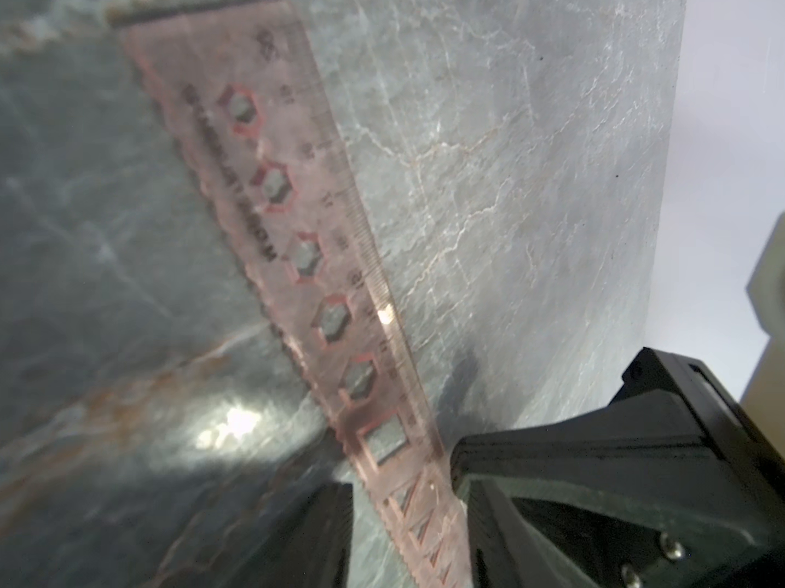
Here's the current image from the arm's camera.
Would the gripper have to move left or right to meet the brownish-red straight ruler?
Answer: left
